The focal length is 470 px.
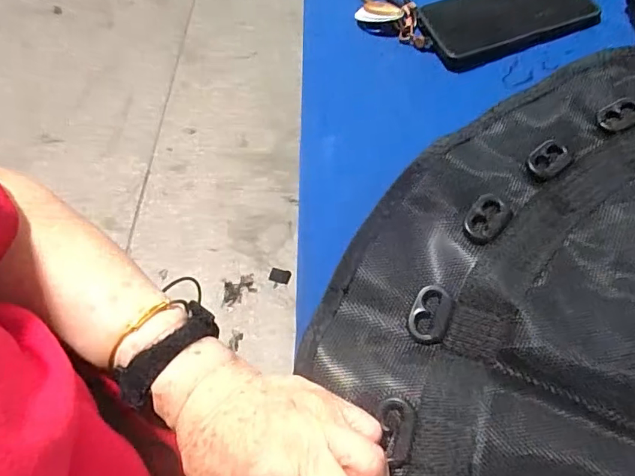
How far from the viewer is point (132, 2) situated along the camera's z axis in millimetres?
1697

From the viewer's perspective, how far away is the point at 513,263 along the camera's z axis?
32.4 cm

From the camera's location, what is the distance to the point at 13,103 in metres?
1.61

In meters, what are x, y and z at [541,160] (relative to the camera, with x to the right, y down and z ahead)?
(0.179, -0.062, 0.366)

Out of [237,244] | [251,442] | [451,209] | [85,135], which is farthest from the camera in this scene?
[85,135]

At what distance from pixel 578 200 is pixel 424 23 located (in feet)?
0.72

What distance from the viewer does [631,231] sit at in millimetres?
345

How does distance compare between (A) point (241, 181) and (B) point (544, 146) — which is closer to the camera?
(B) point (544, 146)

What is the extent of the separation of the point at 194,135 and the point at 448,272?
119.1cm

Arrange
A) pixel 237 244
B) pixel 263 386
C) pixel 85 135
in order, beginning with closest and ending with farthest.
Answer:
1. pixel 263 386
2. pixel 237 244
3. pixel 85 135

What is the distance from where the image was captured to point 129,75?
5.094 ft

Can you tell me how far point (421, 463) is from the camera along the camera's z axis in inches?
11.29

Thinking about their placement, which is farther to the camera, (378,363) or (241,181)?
(241,181)

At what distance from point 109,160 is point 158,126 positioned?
0.17m

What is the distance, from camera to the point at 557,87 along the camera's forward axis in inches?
16.18

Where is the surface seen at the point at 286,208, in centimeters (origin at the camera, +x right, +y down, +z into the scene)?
(-8.2, -7.8, 124.0)

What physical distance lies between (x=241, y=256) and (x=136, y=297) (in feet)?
2.85

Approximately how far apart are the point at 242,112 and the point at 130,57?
1.718 feet

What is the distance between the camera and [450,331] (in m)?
0.32

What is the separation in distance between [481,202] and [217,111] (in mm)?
1208

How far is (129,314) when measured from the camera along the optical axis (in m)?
0.32

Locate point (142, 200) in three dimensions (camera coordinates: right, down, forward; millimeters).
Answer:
(-477, -104, 1308)
